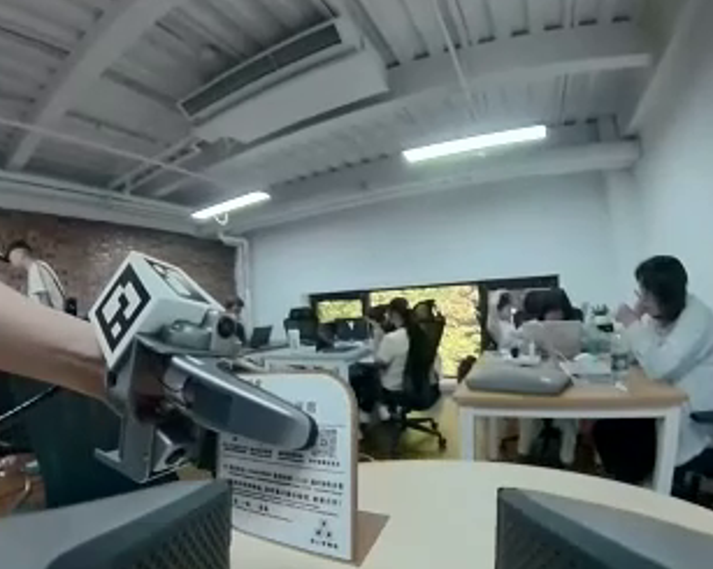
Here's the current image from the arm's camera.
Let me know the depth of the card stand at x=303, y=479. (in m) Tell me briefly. That's 0.19 metres.
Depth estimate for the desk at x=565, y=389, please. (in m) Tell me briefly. Roughly 1.08 metres from the viewpoint.
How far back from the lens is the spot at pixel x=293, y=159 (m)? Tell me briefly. About 4.07 metres from the camera.
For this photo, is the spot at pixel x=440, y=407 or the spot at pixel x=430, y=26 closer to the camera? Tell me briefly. Pretty sure it's the spot at pixel x=430, y=26.
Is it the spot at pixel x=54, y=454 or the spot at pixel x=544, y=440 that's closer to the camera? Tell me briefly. The closer one is the spot at pixel x=54, y=454.
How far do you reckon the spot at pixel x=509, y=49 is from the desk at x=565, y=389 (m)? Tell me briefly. ~2.25 metres
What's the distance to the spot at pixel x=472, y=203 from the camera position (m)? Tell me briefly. 3.95 metres or so.
